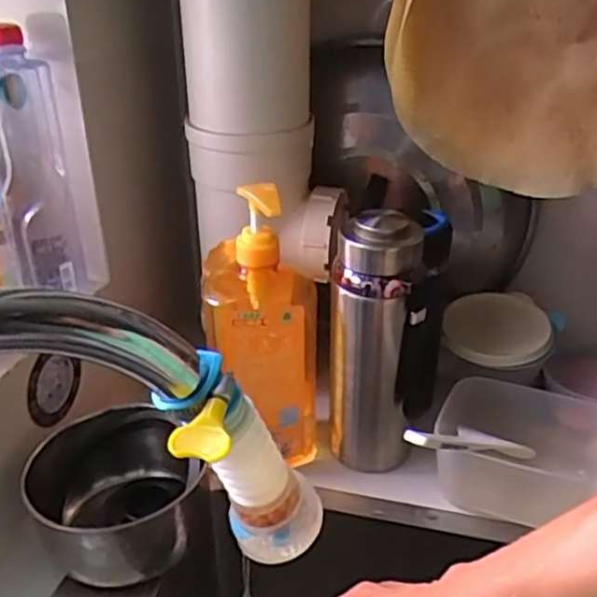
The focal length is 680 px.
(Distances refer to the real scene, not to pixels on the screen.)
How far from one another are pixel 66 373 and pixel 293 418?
8.01 inches

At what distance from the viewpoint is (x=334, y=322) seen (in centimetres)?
57.9

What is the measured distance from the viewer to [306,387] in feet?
1.990

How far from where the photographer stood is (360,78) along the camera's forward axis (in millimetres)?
640

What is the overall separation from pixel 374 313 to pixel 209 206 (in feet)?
0.625

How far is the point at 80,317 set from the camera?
0.250 metres

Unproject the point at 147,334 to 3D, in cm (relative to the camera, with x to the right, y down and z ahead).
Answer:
(-5.7, 1.4, 26.3)

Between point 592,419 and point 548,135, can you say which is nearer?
point 548,135

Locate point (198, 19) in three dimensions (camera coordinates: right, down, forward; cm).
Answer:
(-8.1, -22.8, 56.0)

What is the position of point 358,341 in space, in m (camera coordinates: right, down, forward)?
(0.050, 0.036, 0.571)

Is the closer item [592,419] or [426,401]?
[592,419]

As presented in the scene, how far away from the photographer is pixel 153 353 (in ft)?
0.868

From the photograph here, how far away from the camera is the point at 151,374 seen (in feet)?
0.871

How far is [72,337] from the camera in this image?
0.820 ft

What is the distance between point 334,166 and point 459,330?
0.686 feet

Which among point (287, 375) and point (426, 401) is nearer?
point (287, 375)

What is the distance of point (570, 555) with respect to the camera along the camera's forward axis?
13.79 inches

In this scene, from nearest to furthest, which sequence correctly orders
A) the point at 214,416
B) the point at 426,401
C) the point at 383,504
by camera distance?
the point at 214,416 → the point at 383,504 → the point at 426,401

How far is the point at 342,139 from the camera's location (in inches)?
26.66

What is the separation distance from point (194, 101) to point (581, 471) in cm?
48.5

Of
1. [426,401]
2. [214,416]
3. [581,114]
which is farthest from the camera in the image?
[426,401]

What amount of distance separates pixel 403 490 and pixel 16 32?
0.494 meters
